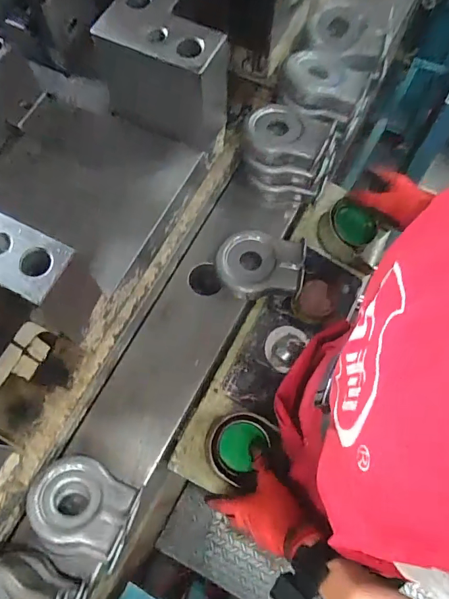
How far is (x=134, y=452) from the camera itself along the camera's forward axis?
1.693ft

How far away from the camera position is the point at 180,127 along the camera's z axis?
24.51 inches

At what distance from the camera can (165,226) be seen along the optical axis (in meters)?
0.519

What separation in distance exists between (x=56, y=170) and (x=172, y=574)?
1183mm

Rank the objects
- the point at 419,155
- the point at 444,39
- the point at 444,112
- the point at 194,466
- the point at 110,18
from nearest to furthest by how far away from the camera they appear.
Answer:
the point at 110,18 → the point at 194,466 → the point at 444,112 → the point at 419,155 → the point at 444,39

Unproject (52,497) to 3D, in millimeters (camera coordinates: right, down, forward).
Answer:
(-197, 229, 446)

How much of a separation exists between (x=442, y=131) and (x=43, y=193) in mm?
692

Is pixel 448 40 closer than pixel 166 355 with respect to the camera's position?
No

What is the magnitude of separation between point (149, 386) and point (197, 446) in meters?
0.104

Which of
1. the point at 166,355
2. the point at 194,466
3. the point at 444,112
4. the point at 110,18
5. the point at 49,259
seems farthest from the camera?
the point at 444,112

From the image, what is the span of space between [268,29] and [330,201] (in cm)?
24.3

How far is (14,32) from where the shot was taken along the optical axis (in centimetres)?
55.9

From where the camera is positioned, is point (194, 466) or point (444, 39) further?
point (444, 39)

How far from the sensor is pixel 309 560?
38.0 cm

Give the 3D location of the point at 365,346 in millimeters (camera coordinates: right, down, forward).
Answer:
(95, 35, 289)

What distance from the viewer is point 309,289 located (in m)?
0.608

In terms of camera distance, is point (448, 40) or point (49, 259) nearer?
point (49, 259)

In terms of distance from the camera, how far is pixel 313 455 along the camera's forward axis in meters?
0.416

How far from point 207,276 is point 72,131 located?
0.257 metres

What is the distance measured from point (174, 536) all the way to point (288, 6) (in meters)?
1.165

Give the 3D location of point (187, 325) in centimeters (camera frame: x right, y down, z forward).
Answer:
(-5.2, 4.1, 58.6)

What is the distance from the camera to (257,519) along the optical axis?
43.9 centimetres

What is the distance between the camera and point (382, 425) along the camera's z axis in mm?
241
